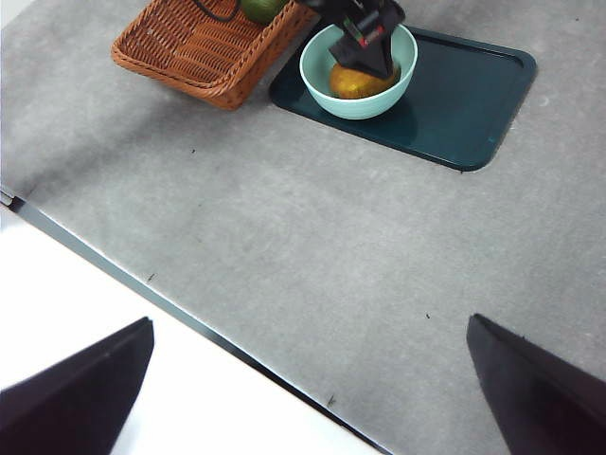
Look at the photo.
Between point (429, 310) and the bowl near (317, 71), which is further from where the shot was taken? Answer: The bowl near (317, 71) lies farther out.
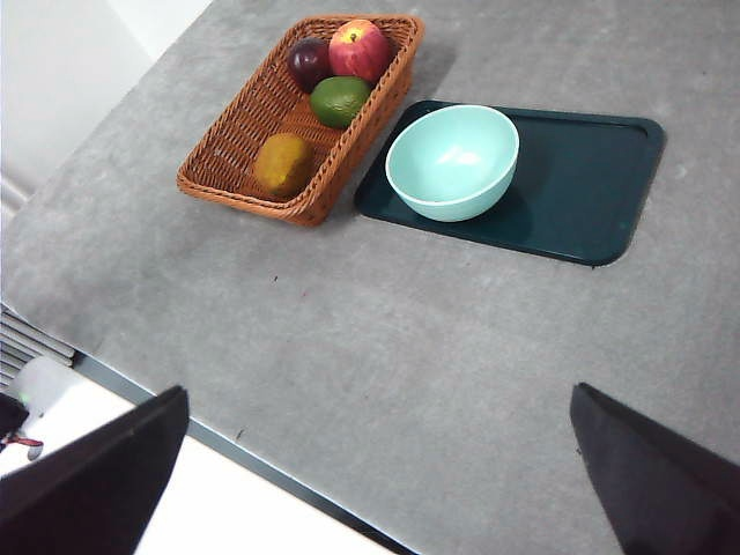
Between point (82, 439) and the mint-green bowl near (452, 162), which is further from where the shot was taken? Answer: The mint-green bowl near (452, 162) lies farther out.
